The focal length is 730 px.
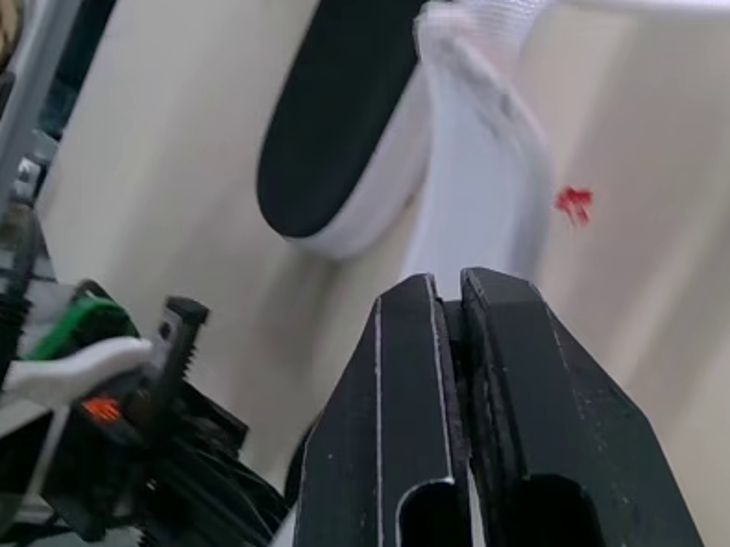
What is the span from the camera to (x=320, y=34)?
291 mm

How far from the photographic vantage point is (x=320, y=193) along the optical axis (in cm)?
26.4

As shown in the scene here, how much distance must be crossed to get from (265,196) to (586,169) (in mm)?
134

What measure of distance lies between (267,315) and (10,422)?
0.394 ft

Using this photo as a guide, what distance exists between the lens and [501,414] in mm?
67

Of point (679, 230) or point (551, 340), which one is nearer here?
point (551, 340)

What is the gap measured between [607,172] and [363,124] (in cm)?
9.0

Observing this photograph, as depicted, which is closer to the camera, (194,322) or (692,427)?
(692,427)

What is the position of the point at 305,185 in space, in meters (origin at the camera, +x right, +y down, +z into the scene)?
(-0.022, -0.033, 0.272)

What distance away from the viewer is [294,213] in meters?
0.273

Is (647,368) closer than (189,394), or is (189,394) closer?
(647,368)

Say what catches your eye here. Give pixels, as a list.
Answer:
- strap [461,178]

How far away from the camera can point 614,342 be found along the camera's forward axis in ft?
0.592

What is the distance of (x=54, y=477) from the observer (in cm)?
24.1

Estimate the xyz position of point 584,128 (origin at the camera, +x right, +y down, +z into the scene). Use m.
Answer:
(0.066, -0.044, 0.213)

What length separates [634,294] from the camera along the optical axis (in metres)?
0.181

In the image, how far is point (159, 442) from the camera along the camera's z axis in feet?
0.777

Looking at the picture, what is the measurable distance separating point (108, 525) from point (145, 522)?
0.012 m
